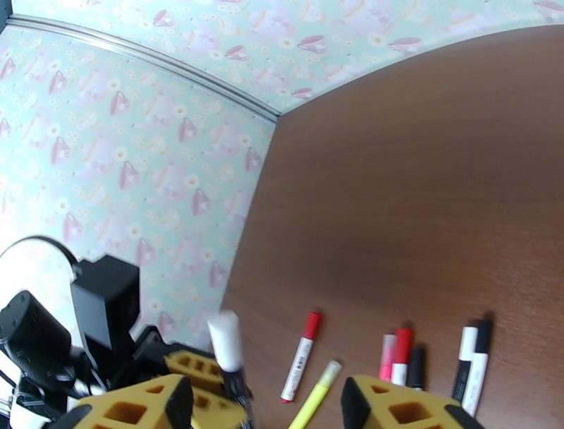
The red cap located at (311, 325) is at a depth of 405 millimeters.
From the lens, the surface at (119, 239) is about 624 millimeters away.
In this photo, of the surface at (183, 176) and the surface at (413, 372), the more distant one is the surface at (183, 176).
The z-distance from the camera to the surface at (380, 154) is 406 millimeters.
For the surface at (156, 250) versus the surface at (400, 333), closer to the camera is the surface at (400, 333).
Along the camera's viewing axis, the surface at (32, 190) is 497 millimeters out.
